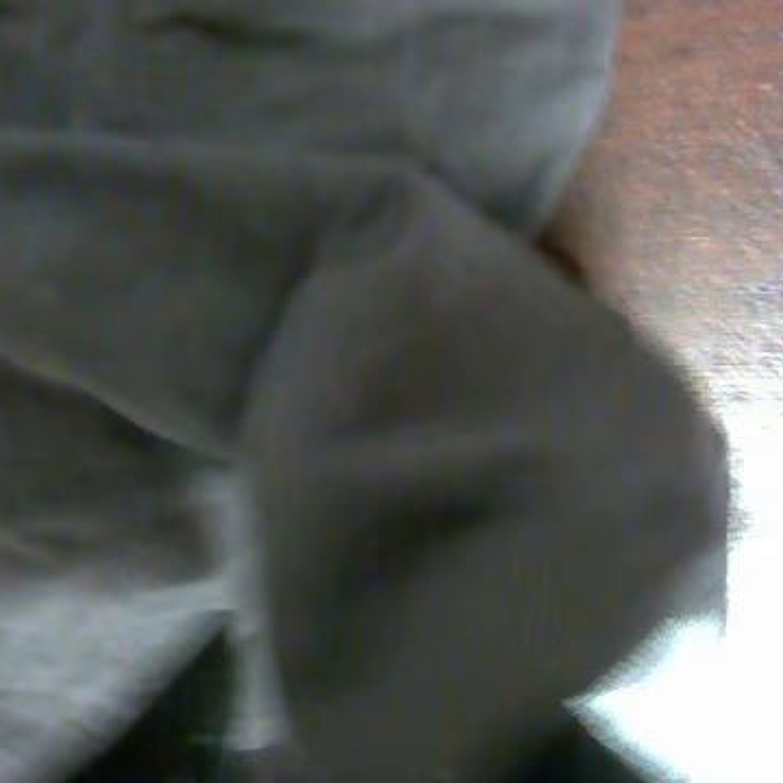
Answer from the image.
1. What is the forward (approach-axis) distance from the jaw tips to the cloth @ 68,283? [cm]
4.6
2. How much farther forward along the gripper's axis is the grey garment @ 455,85 than the fingertips? [cm]
4.9
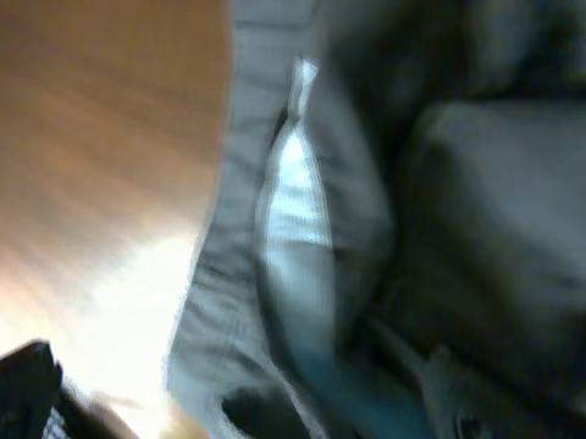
3. What is the forward (approach-axis) distance from the jaw tips to the garment @ 484,95? [cm]
11.5
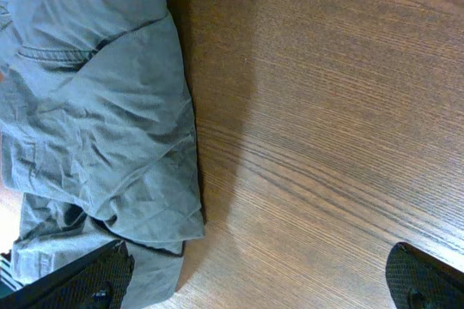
4. What is the forward (approach-axis) distance from the jaw tips to the garment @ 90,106? [cm]
17.0
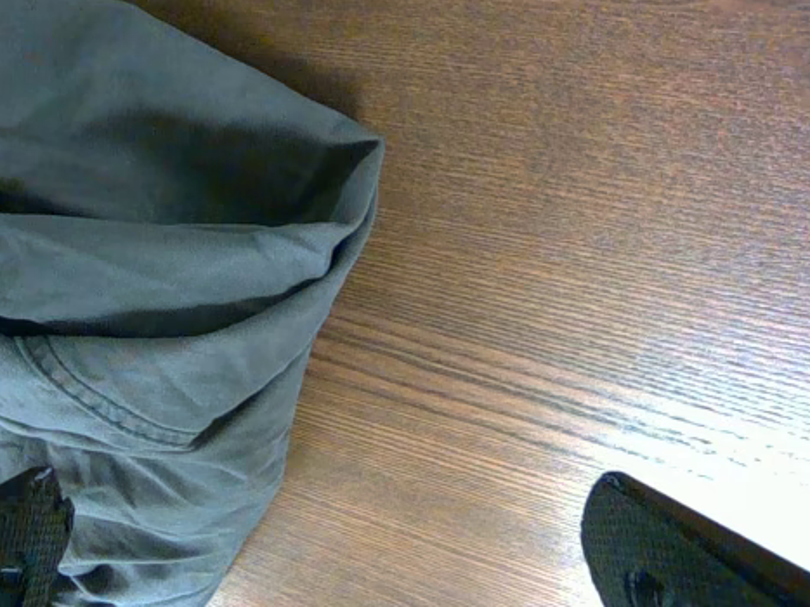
5. What is the forward (approach-axis) distance from the jaw tips to the grey garment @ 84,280? [cm]
9.1
